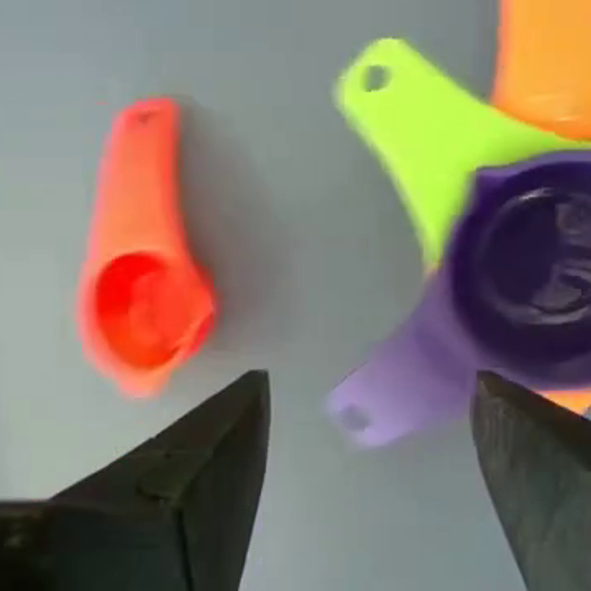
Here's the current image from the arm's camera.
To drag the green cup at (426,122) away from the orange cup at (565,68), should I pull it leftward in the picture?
Yes.

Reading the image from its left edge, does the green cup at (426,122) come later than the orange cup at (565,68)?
No.

